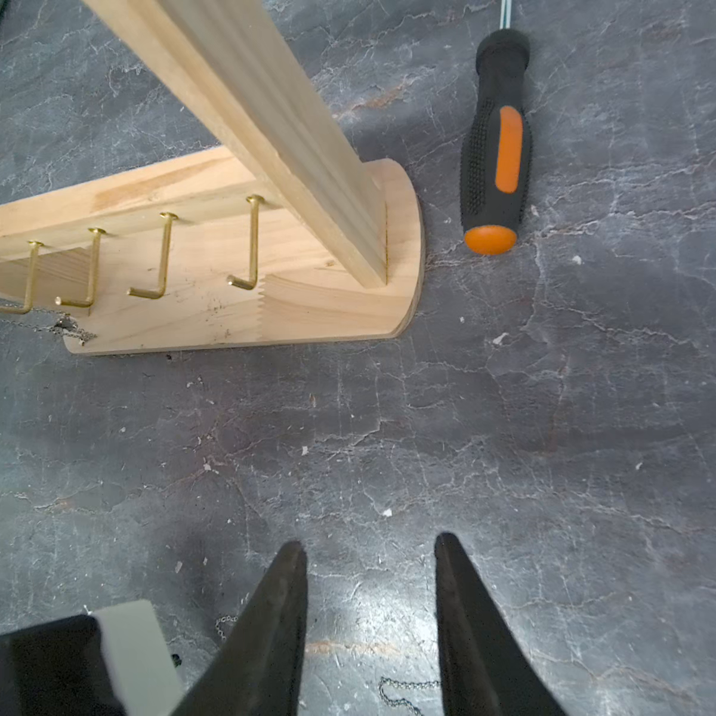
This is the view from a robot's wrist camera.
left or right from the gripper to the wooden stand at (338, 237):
left
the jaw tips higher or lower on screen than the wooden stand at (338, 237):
lower
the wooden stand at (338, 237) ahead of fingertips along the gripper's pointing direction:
91 millimeters
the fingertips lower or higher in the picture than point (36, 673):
higher
